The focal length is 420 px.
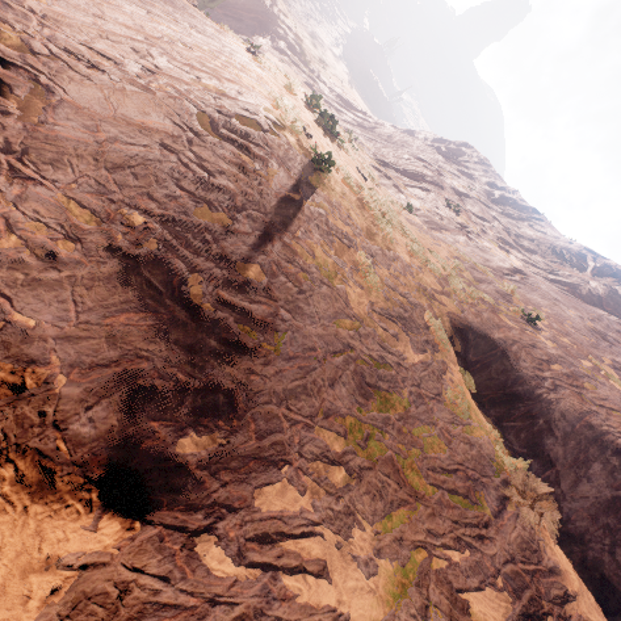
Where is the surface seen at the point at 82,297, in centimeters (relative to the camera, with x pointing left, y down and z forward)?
(248, -18, 492)

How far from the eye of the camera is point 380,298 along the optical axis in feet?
28.7

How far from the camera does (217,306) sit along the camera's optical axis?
233 inches

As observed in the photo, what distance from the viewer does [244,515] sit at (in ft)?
16.0

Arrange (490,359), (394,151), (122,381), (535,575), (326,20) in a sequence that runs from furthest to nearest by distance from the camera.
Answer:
(326,20) > (394,151) > (490,359) > (535,575) > (122,381)

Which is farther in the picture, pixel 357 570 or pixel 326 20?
pixel 326 20

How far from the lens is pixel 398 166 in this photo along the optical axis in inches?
1136

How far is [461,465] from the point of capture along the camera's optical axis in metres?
7.41

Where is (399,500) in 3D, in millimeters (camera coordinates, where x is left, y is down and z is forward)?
(-1326, 2723, 6282)

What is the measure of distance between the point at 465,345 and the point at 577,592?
5.45 meters

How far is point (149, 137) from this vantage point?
624 centimetres

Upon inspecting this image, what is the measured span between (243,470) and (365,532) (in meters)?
1.83

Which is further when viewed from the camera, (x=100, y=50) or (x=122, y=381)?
(x=100, y=50)

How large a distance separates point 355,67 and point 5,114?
81.4 m

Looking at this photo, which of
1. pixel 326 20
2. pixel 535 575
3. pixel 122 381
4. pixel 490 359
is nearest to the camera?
pixel 122 381

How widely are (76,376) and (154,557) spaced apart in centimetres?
190

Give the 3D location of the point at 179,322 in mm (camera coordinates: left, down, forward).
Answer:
(1628, 116, 5552)

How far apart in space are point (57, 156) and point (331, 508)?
17.9ft

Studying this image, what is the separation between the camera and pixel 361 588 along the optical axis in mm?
4963

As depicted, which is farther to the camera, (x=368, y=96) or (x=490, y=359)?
(x=368, y=96)

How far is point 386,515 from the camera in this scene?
599 centimetres

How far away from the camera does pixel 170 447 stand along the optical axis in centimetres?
496

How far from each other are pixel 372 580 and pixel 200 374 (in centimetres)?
313
